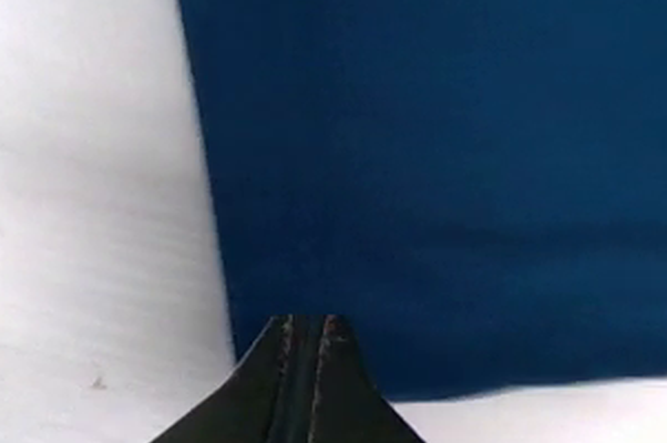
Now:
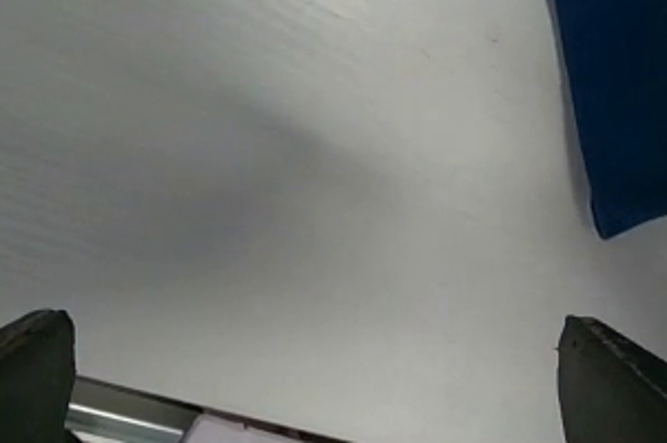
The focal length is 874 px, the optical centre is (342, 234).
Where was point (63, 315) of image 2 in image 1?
on the gripper
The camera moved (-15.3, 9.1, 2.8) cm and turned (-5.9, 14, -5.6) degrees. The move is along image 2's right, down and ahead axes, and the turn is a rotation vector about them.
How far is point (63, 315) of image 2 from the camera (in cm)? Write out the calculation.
Same point in image 1: it moves with the camera, so can't triangulate
Estimated depth: about 14.8 cm
